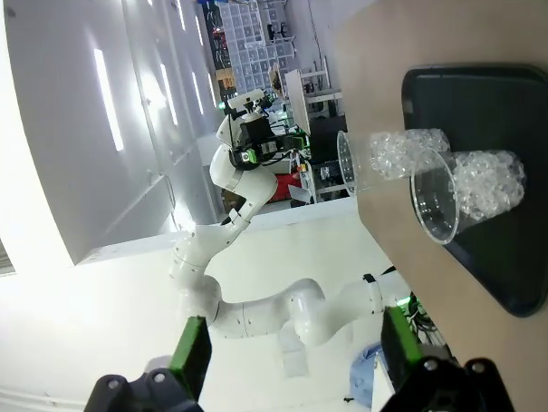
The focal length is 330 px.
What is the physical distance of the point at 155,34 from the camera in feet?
12.591

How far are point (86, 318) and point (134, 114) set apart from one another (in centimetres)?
222.7

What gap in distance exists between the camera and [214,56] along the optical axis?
5.479 m

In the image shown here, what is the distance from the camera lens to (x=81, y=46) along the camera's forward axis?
230.1 centimetres

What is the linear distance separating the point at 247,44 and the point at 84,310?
5.028 meters

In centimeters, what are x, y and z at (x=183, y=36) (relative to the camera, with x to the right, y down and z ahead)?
(-145.8, -278.2, 479.7)

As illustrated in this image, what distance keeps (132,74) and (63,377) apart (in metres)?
3.008

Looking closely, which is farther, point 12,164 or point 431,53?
point 12,164

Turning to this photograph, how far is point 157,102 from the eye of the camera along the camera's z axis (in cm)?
379.6

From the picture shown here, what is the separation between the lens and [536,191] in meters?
0.276

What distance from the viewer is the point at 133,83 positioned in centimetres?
321.9

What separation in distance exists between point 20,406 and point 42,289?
4.172 ft

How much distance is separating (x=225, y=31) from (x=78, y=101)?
12.399 ft

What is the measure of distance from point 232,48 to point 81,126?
376.3 centimetres

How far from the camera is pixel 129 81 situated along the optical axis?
3140 mm

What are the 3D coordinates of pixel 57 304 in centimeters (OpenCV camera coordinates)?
(-134.6, 60.1, 168.4)

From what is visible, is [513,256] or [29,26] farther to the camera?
[29,26]

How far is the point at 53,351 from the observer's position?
5.626 feet

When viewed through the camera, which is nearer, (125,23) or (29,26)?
(29,26)

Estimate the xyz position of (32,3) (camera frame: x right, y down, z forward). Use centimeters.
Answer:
(-177.3, -153.9, 161.7)

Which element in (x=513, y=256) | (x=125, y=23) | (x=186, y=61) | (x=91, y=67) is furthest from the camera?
(x=186, y=61)

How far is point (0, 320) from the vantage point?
166.2 cm

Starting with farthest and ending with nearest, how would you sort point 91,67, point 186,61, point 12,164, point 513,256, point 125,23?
point 186,61
point 125,23
point 91,67
point 12,164
point 513,256
